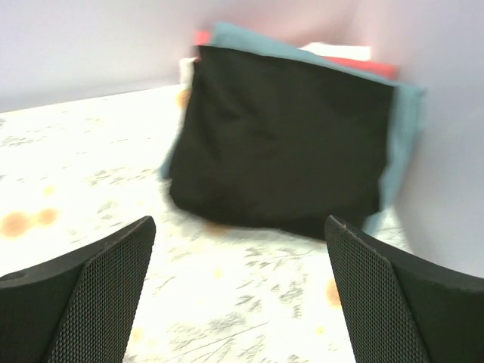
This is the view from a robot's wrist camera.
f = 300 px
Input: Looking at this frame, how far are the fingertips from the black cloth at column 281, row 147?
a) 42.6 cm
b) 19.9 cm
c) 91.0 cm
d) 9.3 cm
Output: b) 19.9 cm
